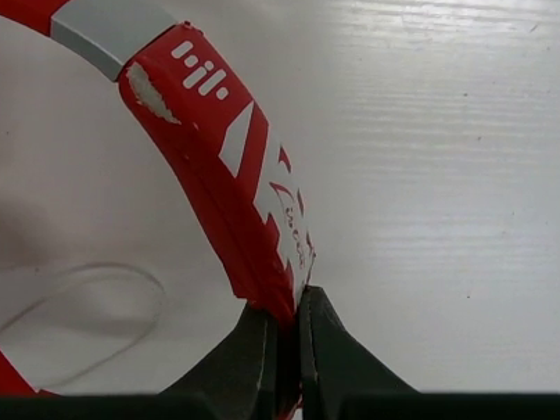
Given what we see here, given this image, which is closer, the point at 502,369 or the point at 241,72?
the point at 241,72

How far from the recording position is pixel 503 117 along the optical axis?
0.218m

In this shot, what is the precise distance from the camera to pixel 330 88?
0.708ft

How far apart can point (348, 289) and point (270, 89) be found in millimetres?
97

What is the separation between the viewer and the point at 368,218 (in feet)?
0.778

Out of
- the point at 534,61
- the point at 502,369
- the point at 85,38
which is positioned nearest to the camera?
the point at 85,38

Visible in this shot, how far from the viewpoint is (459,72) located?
21.2 centimetres

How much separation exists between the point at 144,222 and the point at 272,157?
14.0cm

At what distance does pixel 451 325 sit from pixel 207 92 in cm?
19.7

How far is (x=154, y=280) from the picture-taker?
0.253 metres

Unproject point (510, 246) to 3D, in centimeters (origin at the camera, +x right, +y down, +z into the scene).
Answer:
(10.3, 1.6, 24.0)

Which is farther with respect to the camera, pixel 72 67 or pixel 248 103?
pixel 72 67

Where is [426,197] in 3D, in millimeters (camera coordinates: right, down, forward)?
(63, -5, 232)

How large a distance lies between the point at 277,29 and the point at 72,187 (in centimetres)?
11.0

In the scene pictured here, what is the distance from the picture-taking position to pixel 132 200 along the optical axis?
0.238 meters

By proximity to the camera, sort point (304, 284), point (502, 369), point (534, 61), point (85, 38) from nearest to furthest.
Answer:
point (85, 38)
point (304, 284)
point (534, 61)
point (502, 369)

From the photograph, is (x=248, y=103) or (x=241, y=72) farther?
(x=241, y=72)

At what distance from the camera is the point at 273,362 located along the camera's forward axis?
0.093m

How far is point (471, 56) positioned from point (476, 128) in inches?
1.14

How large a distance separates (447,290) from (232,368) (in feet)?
0.601

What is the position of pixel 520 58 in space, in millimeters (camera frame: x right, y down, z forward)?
(94, -59, 209)

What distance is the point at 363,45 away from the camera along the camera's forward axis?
0.686 ft

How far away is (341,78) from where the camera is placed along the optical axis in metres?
0.214
